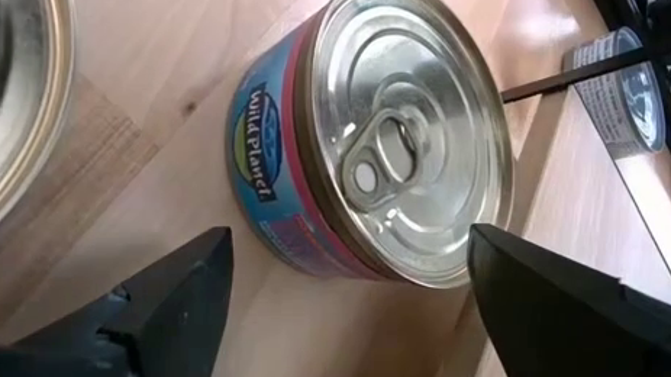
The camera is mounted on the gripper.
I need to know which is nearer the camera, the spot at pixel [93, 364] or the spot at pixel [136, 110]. For the spot at pixel [93, 364] versus the spot at pixel [136, 110], closer to the camera is the spot at pixel [93, 364].
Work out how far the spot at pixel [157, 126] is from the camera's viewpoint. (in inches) The distance from the camera to the spot at pixel [157, 126] is 4.8 inches.
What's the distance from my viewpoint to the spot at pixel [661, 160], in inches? From the lens, the spot at pixel [661, 160] is about 17.9 inches away.
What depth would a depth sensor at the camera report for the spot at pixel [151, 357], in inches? The z-distance from the camera to the spot at pixel [151, 357] is 2.5 inches.
